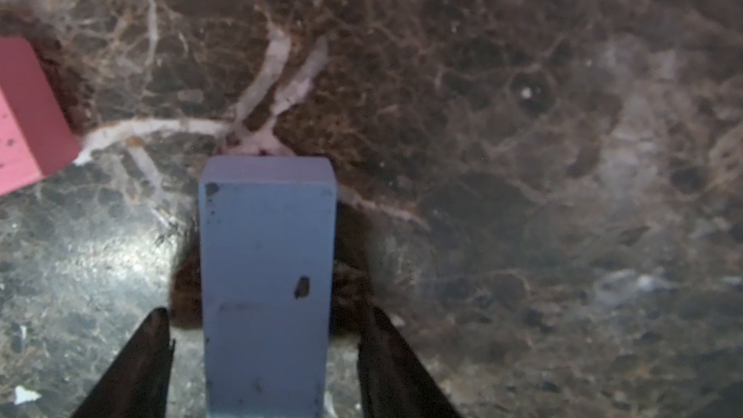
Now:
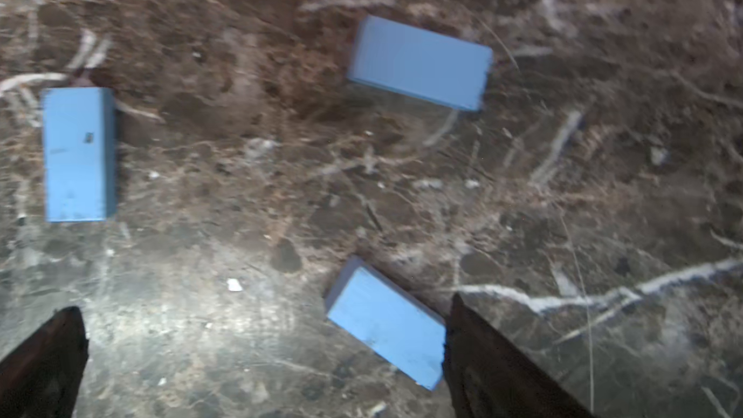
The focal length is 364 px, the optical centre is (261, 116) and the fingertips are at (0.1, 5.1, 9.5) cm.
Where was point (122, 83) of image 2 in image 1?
[350, 147]
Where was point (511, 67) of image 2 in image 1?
out of view
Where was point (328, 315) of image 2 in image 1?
out of view
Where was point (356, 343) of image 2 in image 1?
out of view
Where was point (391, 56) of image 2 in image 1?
out of view
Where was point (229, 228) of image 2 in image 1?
out of view
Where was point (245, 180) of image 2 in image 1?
[580, 344]
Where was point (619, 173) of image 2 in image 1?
out of view
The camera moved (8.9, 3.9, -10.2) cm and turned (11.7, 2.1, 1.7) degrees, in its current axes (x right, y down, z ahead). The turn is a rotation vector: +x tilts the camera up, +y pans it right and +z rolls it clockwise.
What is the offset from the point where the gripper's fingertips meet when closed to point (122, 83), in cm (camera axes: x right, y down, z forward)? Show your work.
In image 1: (350, 147)
Lens distortion: small
Corrected for the turn = (350, 147) rotated by (-11.7, -2.1, -1.7) degrees = (341, 221)
Shift in x = 341 - 122 = 219 px
Pixels from centre = 341 - 261 = 80 px
Depth = (focal length * move right - pixels from centre * move ahead) / shift = (364 * 8.9 - 80 * (-10.2)) / 219 = (3239.6 - (-816)) / 219 = 4055.6 / 219 = 18.5 cm
Right of the camera = (x - centre x) * depth / focal length = (122 - 261) * 18.5 / 364 = -7.1 cm
Down from the camera = (y - centre y) * depth / focal length = (83 - 116) * 18.5 / 364 = -1.7 cm
From the fingertips = (right, down, depth) - fingertips = (-7.1, -1.7, 18.5) - (0.1, 5.1, 9.5) = (-7.2, -6.8, 9.0) cm
Between the fingers? no
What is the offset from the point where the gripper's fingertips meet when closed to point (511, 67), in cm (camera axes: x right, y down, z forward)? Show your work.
In image 1: out of view, so can't triangulate
Depth by eye ≈ 18.3 cm
Right of the camera ≈ 12.6 cm
Down from the camera ≈ -2.3 cm
From the fingertips = (right, down, depth) - fingertips = (12.6, -2.3, 18.3) - (0.1, 5.1, 9.5) = (12.5, -7.4, 8.8) cm
Between the fingers? no
